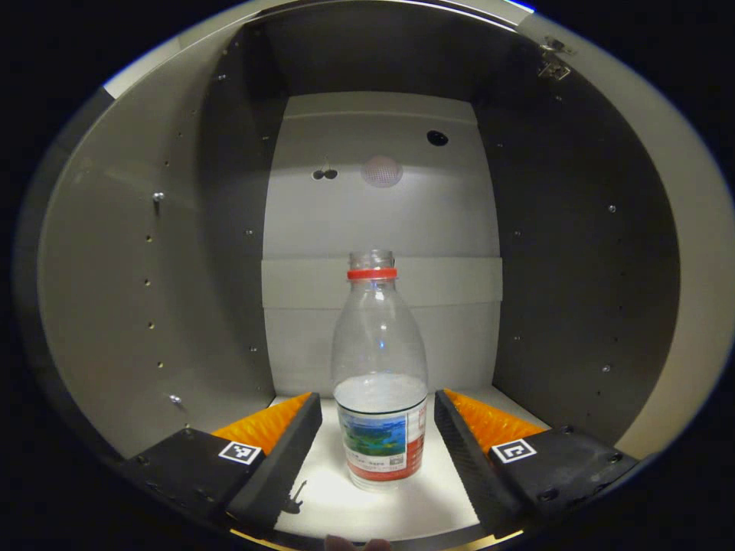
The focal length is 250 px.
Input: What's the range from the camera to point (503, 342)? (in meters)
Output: 0.322
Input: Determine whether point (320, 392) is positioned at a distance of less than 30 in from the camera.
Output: yes
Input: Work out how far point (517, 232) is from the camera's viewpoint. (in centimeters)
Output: 29.1
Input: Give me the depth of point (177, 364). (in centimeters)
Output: 13.5
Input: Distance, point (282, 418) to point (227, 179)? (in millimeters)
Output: 255
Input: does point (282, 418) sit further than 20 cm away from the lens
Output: no
